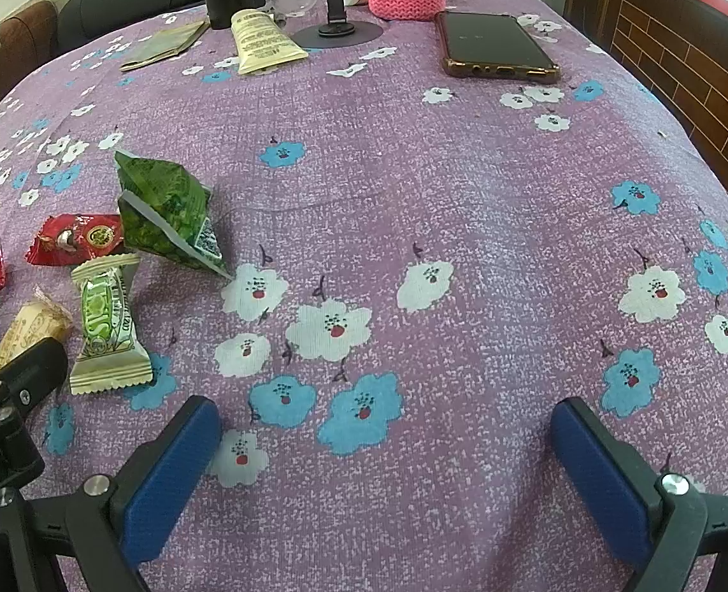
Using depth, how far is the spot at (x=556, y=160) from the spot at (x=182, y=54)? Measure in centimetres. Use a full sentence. The direct distance between the spot at (x=556, y=160) and the spot at (x=182, y=54) works out to 36.4 centimetres.
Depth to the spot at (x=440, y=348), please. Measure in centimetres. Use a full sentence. From the lens, the spot at (x=440, y=348) is about 11.7 centimetres away.
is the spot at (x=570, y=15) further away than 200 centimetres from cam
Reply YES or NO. NO.
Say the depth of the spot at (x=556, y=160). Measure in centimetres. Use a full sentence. From where the picture was taken, the spot at (x=556, y=160) is about 16.4 centimetres away.
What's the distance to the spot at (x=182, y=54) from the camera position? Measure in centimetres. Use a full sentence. The spot at (x=182, y=54) sits 31.2 centimetres from the camera.
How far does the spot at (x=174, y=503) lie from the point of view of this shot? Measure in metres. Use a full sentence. Measured from the camera, the spot at (x=174, y=503) is 0.077 metres away.
